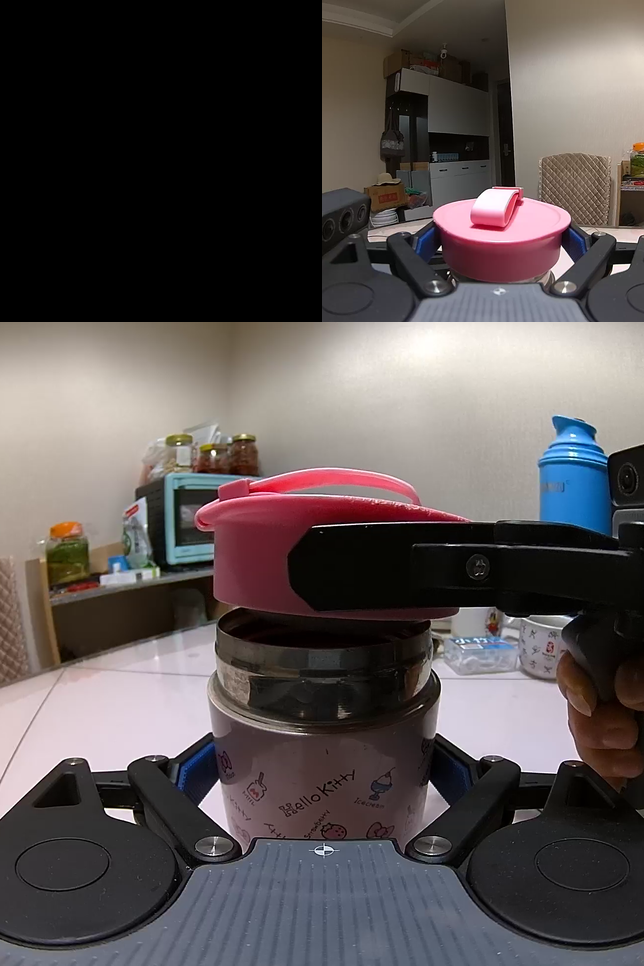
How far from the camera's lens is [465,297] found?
0.049m

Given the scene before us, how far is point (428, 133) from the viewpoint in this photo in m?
2.437

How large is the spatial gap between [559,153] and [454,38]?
5.829ft

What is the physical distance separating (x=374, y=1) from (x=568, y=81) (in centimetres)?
197.7

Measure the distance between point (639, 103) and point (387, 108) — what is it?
2.411m

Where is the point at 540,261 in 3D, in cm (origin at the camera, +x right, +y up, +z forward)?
(2.8, -5.1, 10.1)

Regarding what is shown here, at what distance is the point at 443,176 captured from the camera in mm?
2575

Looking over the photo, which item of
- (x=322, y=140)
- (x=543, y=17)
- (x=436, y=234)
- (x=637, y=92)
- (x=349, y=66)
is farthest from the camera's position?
(x=349, y=66)

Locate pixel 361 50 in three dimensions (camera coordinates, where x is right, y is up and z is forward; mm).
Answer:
(-1418, 1273, 2013)

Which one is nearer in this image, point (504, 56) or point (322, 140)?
point (322, 140)

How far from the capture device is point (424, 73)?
2341mm

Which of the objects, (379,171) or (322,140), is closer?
(322,140)

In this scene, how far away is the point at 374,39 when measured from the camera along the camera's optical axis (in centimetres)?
198.7

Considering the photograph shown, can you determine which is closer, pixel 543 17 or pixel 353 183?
pixel 543 17

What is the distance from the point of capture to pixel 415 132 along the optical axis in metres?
2.554

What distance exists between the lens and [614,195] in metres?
1.085

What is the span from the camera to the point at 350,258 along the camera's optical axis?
77 millimetres

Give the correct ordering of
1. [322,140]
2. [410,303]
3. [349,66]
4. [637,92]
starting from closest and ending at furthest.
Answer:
[410,303] → [637,92] → [322,140] → [349,66]

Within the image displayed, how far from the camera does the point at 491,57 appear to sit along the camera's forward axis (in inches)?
106.62

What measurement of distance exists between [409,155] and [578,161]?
200.0cm

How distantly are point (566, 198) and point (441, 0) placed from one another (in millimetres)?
1880

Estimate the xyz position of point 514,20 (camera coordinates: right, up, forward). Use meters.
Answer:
(0.223, 1.113, 1.479)

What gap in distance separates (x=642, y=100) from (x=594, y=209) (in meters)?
0.688
